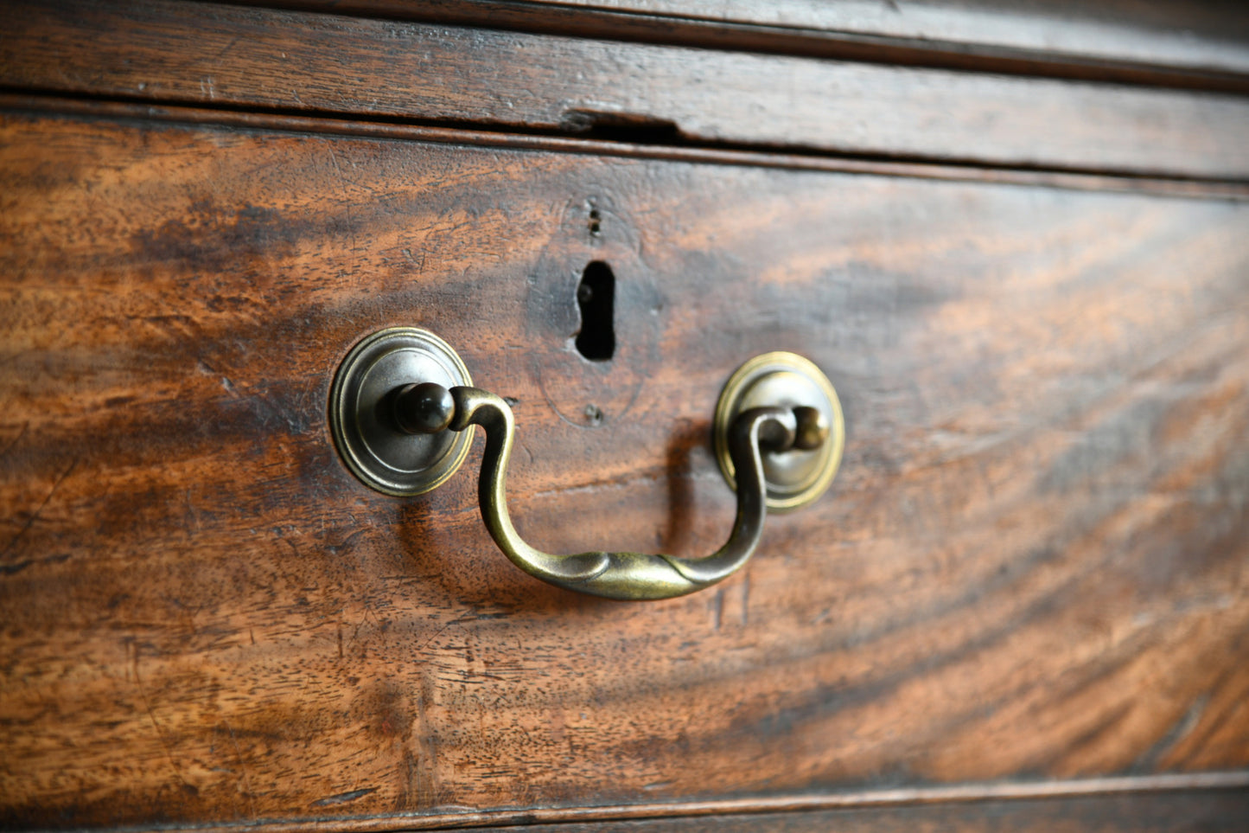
The keyhole slot less wide than 1.9 centimeters? (Y/N) Answer: Y
The keyhole slot, length end to end? Answer: 2.3 centimeters
the circular brass rosette seen at (376,412) how wide Answer: 3.5 centimeters
Depth to the brass drawer handle, please. Answer: 26.2 centimeters
